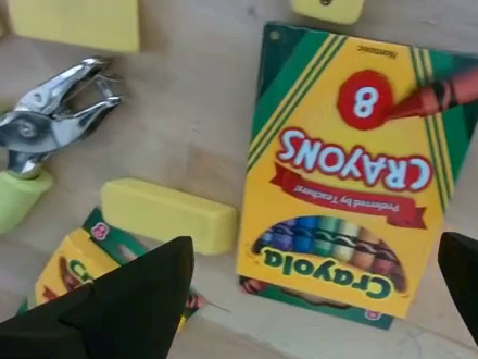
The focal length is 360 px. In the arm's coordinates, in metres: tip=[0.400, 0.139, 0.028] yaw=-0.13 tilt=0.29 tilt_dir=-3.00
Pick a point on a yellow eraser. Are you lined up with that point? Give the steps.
Yellow eraser: at (149, 210)
Going straight down, the gripper lands at: (337, 223)
Gap right in the picture ≈ -0.079 m
Gap up in the picture ≈ -0.006 m (measured in the arm's xy plane; from this camera angle, the point appears above the landing spot)
Picture right, in the arm's axes = (cos(yaw), sin(yaw)) = (cos(-0.13), sin(-0.13)) = (0.992, -0.130)
Picture up, in the arm's axes = (-sin(yaw), cos(yaw)) = (0.130, 0.992)
Move = gap right × picture right + gap up × picture up = -0.079 × (0.992, -0.130) + (-0.006) × (0.130, 0.992) = (-0.079, 0.004) m
Target = tip + move = (0.400, 0.139) + (-0.079, 0.004) = (0.321, 0.143) m
Distance to move = √((-0.079)² + 0.004²) = 0.079 m
Lined up (within 0.02 m)? 0.079 ≥ 0.02, so no
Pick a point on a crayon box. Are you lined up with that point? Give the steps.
Crayon box: at (372, 103)
Going straight down, the gripper lands at: (337, 223)
Gap right in the picture ≈ 0.008 m
Gap up in the picture ≈ 0.042 m
Picture right, in the arm's axes = (cos(yaw), sin(yaw)) = (cos(-0.13), sin(-0.13)) = (0.992, -0.130)
Picture up, in the arm's axes = (-sin(yaw), cos(yaw)) = (0.130, 0.992)
Move = gap right × picture right + gap up × picture up = 0.008 × (0.992, -0.130) + 0.042 × (0.130, 0.992) = (0.013, 0.041) m
Target = tip + move = (0.400, 0.139) + (0.013, 0.041) = (0.413, 0.180) m
Distance to move = √(0.013² + 0.041²) = 0.043 m
Lined up (within 0.02 m)? 0.043 ≥ 0.02, so no
